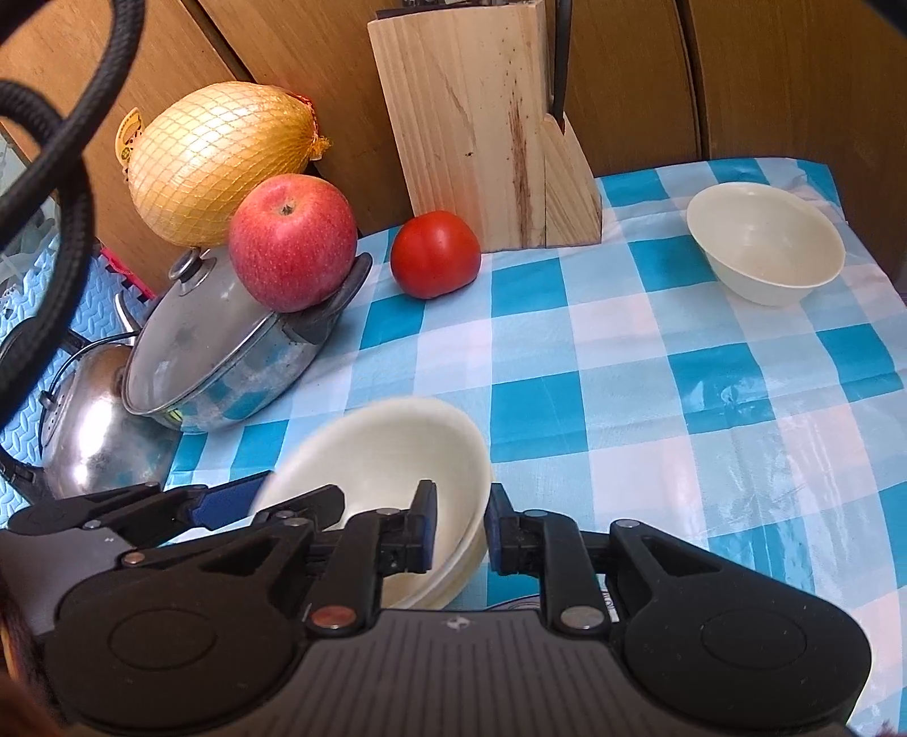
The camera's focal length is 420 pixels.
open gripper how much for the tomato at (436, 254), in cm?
7.1 cm
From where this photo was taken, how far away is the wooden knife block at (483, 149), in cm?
27.0 cm
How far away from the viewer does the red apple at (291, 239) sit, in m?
0.215 m
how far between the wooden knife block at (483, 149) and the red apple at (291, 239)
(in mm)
154 mm
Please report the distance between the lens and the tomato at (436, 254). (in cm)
30.3 cm
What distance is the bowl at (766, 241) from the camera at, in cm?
23.6 cm
